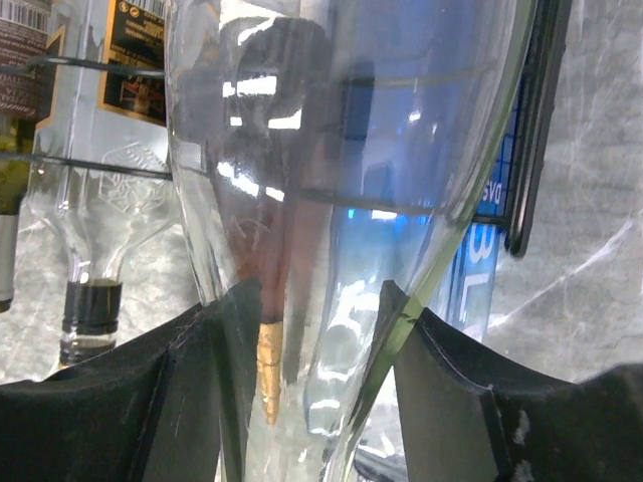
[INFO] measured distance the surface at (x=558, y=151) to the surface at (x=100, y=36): 238 millimetres
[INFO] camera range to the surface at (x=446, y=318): 172 millimetres
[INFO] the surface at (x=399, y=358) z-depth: 123 millimetres
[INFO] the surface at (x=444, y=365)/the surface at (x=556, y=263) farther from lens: the surface at (x=556, y=263)
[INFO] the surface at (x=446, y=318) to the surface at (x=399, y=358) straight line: 56 millimetres
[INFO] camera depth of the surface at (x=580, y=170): 220 millimetres
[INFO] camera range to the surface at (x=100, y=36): 215 millimetres
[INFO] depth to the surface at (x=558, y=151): 222 millimetres
